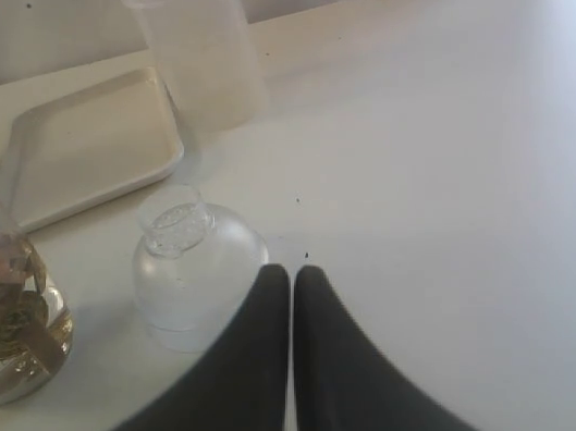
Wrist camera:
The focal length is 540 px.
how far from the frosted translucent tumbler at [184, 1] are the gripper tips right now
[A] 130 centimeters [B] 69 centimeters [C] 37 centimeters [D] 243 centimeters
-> [C]
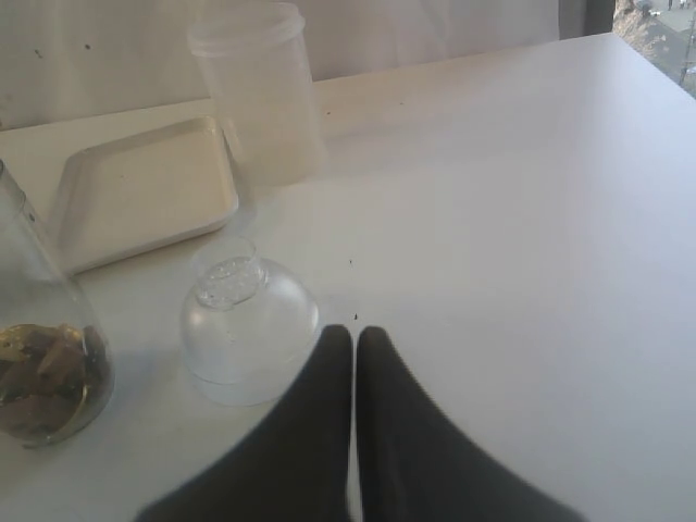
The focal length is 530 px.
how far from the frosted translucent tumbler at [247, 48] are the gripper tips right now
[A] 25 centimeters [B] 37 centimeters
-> [B]
